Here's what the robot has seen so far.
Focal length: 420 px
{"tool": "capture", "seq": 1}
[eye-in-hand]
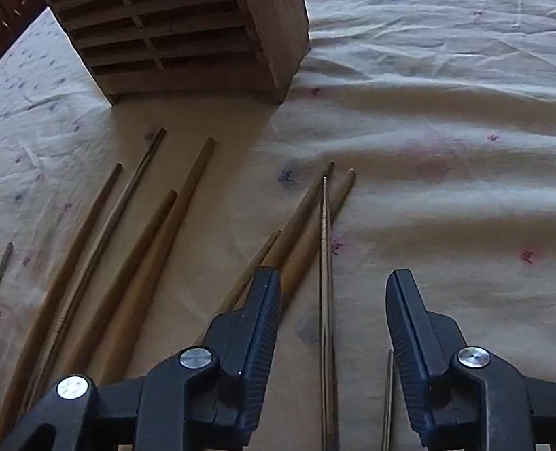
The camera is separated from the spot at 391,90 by 8.1 inches.
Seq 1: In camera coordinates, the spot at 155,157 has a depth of 9.1 inches.
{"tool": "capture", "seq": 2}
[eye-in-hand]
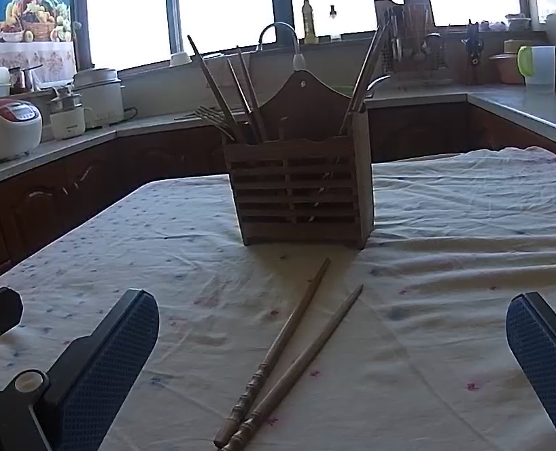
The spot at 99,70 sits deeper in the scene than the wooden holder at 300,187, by 59.1 inches.
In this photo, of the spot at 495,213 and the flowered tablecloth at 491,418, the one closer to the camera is the flowered tablecloth at 491,418.
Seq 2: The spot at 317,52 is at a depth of 75.5 inches.
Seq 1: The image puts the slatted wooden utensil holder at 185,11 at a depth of 7.6 inches.
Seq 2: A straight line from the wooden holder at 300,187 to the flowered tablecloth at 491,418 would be 11.9 inches long.
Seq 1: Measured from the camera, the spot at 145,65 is 9.5 inches away.
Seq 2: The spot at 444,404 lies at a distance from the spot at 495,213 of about 12.1 inches.
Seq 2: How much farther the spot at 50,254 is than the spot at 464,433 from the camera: 13.2 inches.
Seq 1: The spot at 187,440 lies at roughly 2.6 inches from the camera.
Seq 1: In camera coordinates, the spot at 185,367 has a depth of 3.3 inches.
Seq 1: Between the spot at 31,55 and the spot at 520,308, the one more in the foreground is the spot at 520,308.
